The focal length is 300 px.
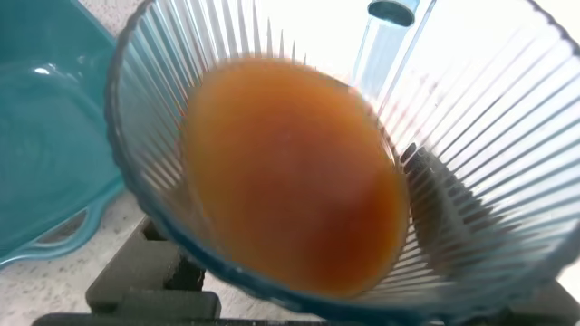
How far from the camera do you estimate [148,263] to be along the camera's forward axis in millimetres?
73

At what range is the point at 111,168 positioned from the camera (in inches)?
10.89

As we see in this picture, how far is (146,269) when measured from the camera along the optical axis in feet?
0.236

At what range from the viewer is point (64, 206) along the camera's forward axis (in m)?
0.251

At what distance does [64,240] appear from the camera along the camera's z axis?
182mm

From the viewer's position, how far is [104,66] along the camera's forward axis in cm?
25.6

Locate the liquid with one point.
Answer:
[294, 177]

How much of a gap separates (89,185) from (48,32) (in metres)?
0.139

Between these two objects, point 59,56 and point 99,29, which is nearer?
point 99,29

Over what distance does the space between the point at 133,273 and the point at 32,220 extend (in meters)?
0.242

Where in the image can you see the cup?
(489, 135)

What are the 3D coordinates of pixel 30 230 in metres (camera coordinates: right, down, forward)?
(-0.207, 0.052, 0.234)

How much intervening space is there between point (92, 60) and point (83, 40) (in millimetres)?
17

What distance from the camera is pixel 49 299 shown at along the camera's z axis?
0.756ft

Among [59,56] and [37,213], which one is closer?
[37,213]

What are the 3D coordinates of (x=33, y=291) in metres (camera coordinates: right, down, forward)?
(-0.200, 0.098, 0.229)

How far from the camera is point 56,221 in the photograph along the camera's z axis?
0.800 feet

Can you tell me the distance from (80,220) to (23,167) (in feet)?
0.220
